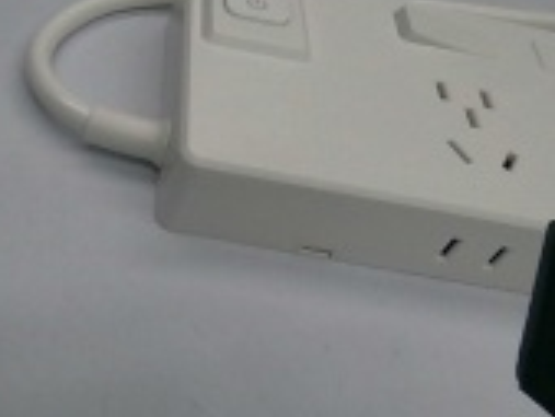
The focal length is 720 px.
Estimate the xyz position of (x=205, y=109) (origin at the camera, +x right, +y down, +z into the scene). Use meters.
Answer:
(-0.018, -0.024, 0.173)

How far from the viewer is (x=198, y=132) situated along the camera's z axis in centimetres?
16.7

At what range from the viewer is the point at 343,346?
0.567ft

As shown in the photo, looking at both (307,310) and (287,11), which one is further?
(287,11)

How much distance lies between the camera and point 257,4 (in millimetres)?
203

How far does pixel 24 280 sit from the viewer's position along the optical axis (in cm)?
15.4

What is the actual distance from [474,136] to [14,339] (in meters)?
0.127

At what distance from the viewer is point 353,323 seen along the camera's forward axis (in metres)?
0.178

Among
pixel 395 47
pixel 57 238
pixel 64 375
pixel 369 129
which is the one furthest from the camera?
pixel 395 47

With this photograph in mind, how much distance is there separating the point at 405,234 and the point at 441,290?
0.072ft

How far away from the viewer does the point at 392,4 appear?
0.229 meters

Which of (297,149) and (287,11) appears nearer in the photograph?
(297,149)

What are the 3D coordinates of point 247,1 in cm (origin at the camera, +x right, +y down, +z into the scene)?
(-0.9, -5.7, 20.2)

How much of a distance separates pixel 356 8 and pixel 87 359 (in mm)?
133

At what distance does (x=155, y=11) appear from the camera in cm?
23.4

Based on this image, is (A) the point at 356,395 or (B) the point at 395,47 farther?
(B) the point at 395,47

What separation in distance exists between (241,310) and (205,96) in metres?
0.052

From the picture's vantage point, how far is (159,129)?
180 mm

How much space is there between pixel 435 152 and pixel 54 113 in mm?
97

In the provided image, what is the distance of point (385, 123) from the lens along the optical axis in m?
0.191

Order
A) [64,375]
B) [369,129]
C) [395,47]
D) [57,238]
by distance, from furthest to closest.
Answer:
[395,47] > [369,129] > [57,238] > [64,375]

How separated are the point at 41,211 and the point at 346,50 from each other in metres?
0.095

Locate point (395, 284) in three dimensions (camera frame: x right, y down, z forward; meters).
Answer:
(0.029, 0.019, 0.191)
